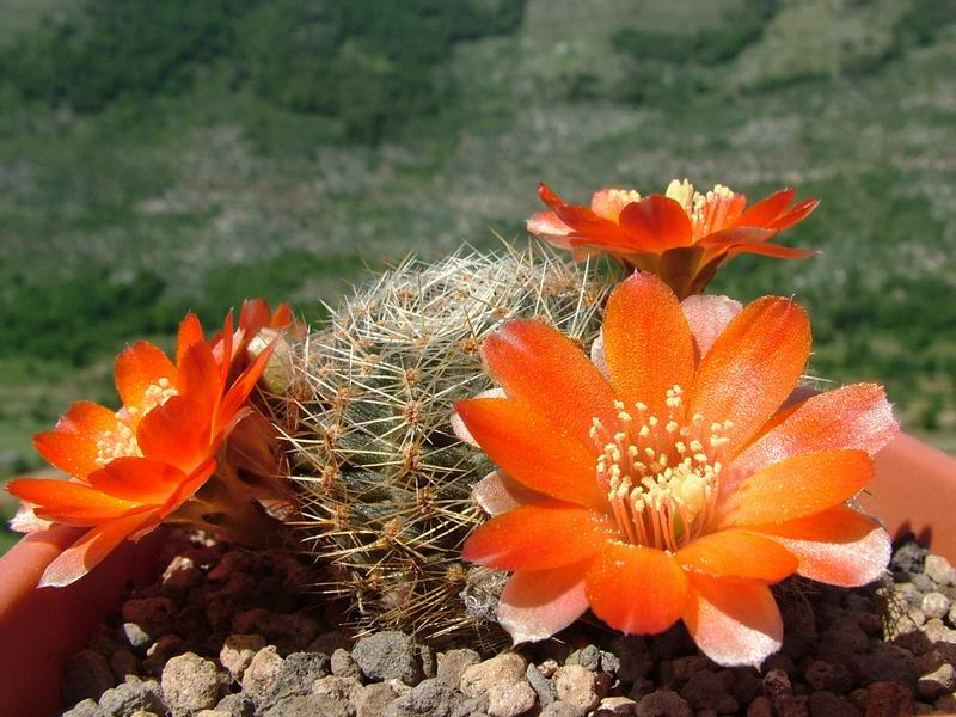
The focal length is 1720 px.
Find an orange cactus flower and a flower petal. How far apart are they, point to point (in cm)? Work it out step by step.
Orange cactus flower: pixel (672, 471), depth ≈ 16.4 cm
Flower petal: pixel (822, 429), depth ≈ 15.9 cm
Difference in the image plane ≈ 1.4 cm
Depth difference = 16.4 − 15.9 = 0.5 cm
Distance = √(difference in the image plane² + depth difference²) = √(1.4² + 0.5²) = 1.5 cm
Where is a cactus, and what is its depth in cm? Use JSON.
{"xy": [409, 437], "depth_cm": 17.5}
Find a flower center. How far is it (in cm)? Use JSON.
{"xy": [660, 472], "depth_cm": 16.6}
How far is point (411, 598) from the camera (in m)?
0.180
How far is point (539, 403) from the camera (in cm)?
16.1
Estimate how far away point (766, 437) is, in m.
0.162
